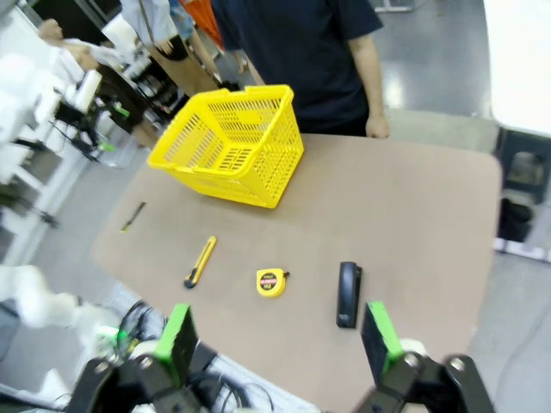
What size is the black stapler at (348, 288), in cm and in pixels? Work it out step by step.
Actual size ≈ 11.3 cm
Edges: (345, 327), (351, 262)
Size in pixels = √((351 - 345)² + (327 - 262)²) = 65 px
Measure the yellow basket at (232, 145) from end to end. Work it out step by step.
Actual size ≈ 30.6 cm
Edges: (206, 194), (260, 86)
Size in pixels = √((260 - 206)² + (194 - 86)²) = 121 px
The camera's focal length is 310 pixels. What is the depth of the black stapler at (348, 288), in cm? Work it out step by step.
Depth = focal length · actual size / size in pixels = 310 · 11.3 / 65 = 53.9 cm
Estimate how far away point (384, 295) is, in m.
0.533
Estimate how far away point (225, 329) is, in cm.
63.7
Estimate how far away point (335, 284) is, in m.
0.587
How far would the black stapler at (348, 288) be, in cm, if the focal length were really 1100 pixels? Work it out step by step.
Depth = focal length · actual size / size in pixels = 1100 · 11.3 / 65 = 191.2 cm
